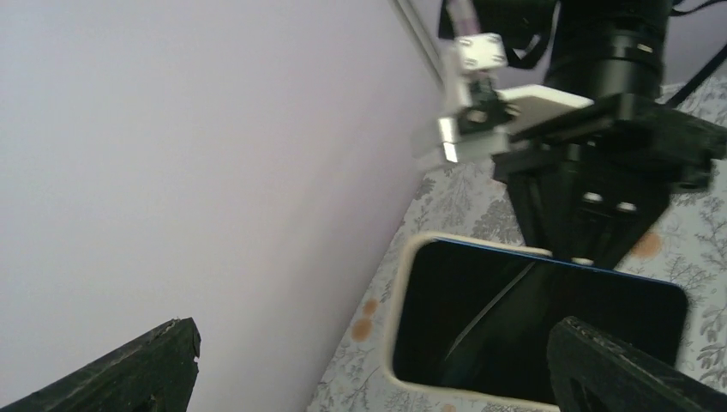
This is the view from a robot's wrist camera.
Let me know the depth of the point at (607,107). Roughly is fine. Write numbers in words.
sixteen centimetres
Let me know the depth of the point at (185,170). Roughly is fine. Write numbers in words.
forty-six centimetres
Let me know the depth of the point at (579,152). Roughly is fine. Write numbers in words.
eighteen centimetres
